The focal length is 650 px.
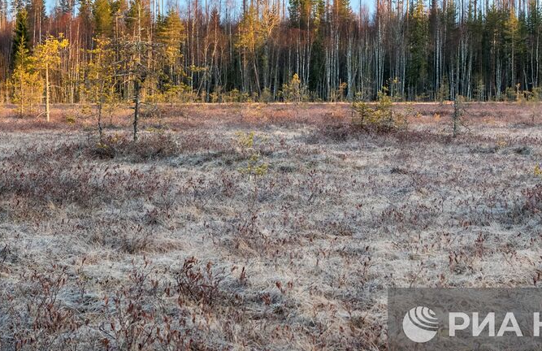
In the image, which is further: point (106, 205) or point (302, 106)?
point (302, 106)

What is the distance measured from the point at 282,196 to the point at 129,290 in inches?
217

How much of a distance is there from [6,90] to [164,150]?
4393 cm

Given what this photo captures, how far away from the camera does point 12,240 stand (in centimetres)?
924

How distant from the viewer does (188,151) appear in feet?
61.1

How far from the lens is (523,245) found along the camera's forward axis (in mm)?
8105

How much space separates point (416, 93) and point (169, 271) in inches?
2341

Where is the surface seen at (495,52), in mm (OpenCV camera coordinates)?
(23239, -12704, 64308)

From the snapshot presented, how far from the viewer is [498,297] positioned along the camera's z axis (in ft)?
20.5

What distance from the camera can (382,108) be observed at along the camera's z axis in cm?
2311

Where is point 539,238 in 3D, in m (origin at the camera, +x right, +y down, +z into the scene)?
(3.56, 0.86, 8.37)

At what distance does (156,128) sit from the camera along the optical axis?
20.0 meters

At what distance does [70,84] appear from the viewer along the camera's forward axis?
53954 millimetres

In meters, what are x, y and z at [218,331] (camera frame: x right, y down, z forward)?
(-0.40, 1.27, 5.73)

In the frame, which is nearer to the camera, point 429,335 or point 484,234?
point 429,335

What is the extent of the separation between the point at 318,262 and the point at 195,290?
1.64 metres

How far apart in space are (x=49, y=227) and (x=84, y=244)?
4.10 ft

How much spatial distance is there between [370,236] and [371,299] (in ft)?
8.57

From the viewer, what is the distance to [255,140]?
21.1 metres

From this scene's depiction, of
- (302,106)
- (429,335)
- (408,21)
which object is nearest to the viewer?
(429,335)

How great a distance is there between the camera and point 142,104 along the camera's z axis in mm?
20982

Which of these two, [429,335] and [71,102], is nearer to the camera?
[429,335]

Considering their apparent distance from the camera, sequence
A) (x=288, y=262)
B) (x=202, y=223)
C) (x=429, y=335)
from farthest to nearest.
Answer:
(x=202, y=223)
(x=288, y=262)
(x=429, y=335)
